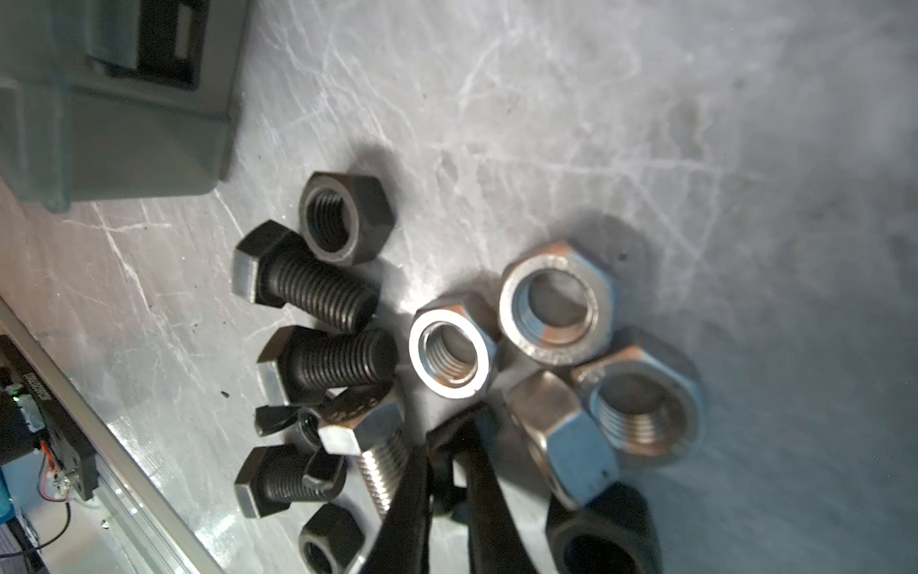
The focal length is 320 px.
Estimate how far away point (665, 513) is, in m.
0.079
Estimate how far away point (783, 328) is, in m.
0.062
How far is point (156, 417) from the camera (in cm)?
20.8
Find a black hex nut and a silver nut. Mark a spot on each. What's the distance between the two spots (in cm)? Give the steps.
Black hex nut: at (600, 539), depth ≈ 7.8 cm
Silver nut: at (569, 343), depth ≈ 7.0 cm
Gap in the image plane ≈ 4.7 cm
Depth gap = 7.8 − 7.0 = 0.8 cm
Total distance = √(gap in the image plane² + depth gap²) = √(4.7² + 0.8²) = 4.8 cm
